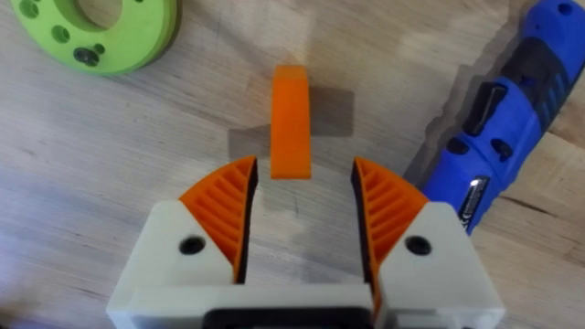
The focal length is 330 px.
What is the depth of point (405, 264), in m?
0.105
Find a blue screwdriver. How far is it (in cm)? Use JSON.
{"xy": [512, 137], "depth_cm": 21.3}
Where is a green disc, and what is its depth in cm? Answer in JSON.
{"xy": [101, 32], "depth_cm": 19.7}
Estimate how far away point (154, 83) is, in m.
0.230
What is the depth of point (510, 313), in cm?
33.3
